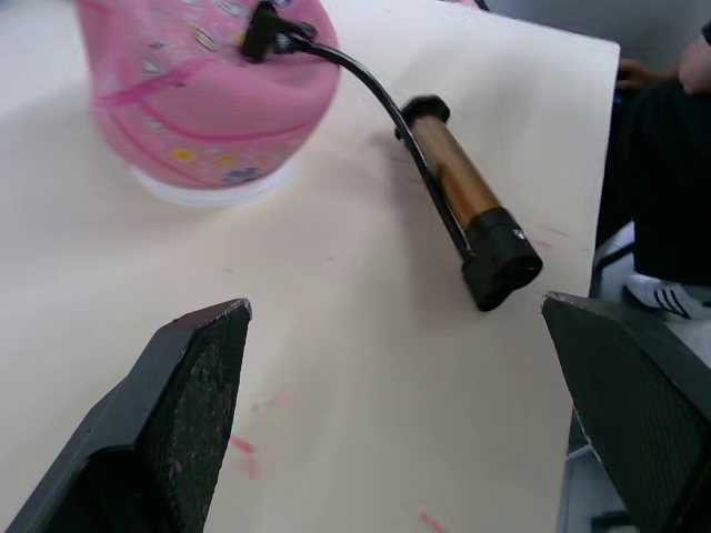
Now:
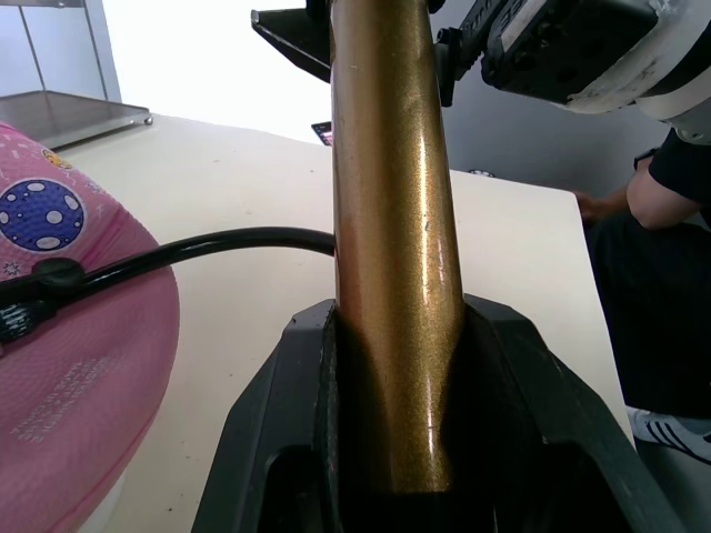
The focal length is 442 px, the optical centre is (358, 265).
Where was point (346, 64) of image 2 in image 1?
out of view
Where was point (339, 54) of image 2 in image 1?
out of view
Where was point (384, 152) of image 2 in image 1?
out of view
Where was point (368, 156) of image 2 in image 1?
out of view
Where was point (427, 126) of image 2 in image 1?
out of view
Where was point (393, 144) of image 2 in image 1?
out of view
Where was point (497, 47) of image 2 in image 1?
out of view
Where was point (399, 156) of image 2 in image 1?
out of view
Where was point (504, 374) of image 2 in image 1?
on the gripper
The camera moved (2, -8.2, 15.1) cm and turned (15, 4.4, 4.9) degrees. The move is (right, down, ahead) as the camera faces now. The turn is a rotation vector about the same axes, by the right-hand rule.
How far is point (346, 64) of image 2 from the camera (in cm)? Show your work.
Match in image 1: out of view, so can't triangulate
Depth by eye ≈ 9.6 cm
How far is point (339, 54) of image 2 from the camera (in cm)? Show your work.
Match in image 1: out of view, so can't triangulate
Depth by eye ≈ 9.8 cm
